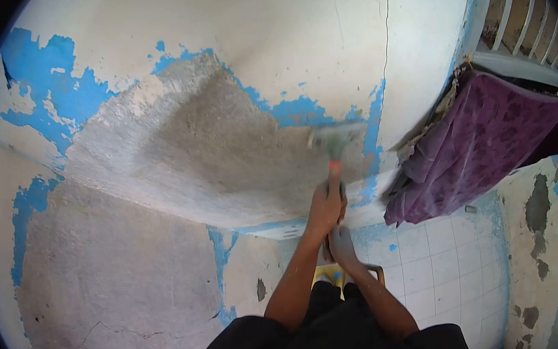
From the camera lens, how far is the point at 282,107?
1.001 feet

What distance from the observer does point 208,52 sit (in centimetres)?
19.9

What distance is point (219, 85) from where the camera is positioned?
0.824ft

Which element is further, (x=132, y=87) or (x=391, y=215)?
(x=391, y=215)

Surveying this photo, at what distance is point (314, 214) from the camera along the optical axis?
37.7 cm

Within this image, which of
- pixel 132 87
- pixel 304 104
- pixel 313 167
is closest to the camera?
pixel 132 87

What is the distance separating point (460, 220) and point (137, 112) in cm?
232.4

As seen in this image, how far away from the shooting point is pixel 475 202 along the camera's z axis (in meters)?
1.409

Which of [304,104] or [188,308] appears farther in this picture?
[188,308]

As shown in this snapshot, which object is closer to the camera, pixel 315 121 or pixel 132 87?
pixel 132 87

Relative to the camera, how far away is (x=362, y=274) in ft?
1.250

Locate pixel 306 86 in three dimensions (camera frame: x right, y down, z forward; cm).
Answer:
(3.6, -12.1, 26.8)

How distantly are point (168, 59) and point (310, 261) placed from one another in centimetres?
39.8

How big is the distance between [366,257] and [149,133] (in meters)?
1.849

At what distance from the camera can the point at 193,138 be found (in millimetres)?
348

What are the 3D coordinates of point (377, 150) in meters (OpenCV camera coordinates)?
(0.228, -0.059, 0.450)

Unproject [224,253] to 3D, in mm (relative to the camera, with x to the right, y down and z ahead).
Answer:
(-297, 420, 1050)

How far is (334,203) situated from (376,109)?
0.182 meters

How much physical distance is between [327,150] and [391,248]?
167.6 cm

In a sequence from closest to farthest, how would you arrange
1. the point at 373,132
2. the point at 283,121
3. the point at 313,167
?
the point at 283,121 → the point at 373,132 → the point at 313,167

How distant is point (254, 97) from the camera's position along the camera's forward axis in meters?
0.281

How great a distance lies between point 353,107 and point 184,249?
2.698ft

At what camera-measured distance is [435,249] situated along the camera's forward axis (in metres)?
1.425
